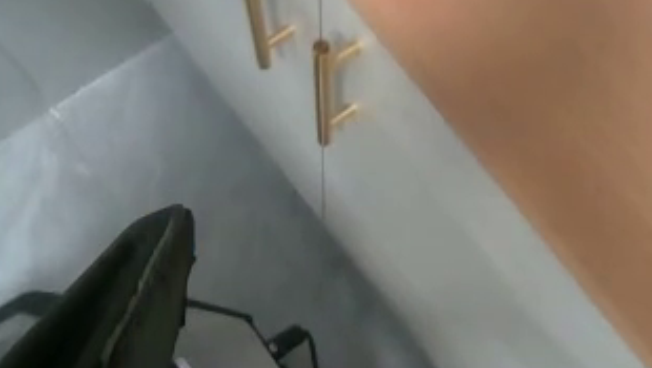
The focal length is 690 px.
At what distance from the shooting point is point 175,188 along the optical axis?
3.706 ft

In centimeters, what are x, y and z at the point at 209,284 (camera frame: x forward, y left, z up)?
(109.8, 18.2, -16.1)

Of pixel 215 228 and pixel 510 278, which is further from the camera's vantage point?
pixel 215 228

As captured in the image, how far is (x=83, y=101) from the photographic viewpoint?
1.162 metres

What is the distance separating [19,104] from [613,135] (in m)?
0.966

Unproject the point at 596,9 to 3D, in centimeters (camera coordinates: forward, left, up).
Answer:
(35.4, -14.2, 9.2)

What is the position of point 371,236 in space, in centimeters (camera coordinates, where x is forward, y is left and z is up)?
(71.7, -4.8, -5.6)

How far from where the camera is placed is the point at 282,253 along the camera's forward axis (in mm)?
1101

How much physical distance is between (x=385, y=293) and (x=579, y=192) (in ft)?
2.024

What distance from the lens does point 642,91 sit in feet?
1.109

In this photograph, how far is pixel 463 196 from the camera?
1.227 feet

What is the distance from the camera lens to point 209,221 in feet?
3.678

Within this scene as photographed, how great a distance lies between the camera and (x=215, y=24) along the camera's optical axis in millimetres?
703

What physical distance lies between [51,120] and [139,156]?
5.95 inches

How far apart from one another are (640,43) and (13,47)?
0.873 m

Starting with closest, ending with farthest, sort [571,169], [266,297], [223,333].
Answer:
1. [571,169]
2. [223,333]
3. [266,297]

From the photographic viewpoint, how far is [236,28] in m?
0.636

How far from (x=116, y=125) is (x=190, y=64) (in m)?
0.153

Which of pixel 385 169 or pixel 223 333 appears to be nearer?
pixel 385 169

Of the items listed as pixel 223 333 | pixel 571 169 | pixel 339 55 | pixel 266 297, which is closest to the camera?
pixel 571 169

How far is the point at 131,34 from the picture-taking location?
1.112 metres

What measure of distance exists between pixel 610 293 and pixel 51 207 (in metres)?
0.999

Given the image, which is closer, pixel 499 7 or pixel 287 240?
pixel 499 7
